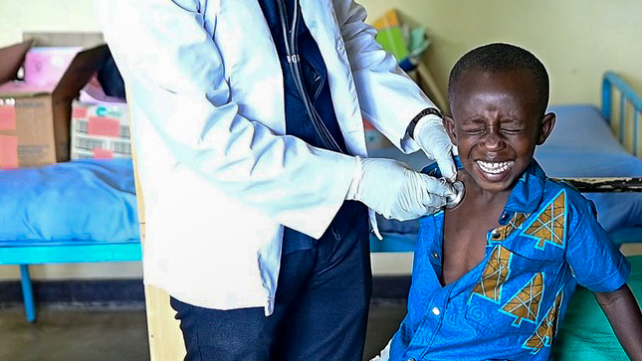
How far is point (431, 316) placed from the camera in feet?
6.19

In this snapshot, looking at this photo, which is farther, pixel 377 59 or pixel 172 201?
pixel 377 59

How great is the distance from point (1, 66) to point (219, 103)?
7.51 feet

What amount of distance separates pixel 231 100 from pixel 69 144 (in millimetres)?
2036

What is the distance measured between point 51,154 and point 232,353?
1885mm

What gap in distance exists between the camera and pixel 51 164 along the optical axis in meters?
3.61

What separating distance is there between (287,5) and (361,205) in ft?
1.56

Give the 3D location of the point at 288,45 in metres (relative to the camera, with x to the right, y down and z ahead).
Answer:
(-0.07, -0.27, 1.89)

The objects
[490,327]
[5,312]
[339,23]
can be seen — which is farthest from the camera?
[5,312]

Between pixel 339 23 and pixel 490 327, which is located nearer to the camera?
pixel 490 327

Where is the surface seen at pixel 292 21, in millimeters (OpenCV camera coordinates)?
(-58, -319, 1906)

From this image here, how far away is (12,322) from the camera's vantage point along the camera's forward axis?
430cm

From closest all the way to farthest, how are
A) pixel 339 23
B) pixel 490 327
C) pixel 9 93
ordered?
pixel 490 327
pixel 339 23
pixel 9 93

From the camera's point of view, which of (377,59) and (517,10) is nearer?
(377,59)

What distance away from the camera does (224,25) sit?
5.86 feet

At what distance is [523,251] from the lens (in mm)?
1860

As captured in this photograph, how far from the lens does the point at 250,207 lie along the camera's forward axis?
1855 mm

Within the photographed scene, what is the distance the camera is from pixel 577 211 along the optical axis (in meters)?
1.87

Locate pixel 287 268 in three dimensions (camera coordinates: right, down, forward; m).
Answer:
(-0.07, 0.18, 1.96)

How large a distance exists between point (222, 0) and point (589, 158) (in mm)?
2016

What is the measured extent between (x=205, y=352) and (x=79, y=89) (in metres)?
1.99

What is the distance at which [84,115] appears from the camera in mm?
3684

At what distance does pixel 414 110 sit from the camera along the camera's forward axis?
85.5 inches
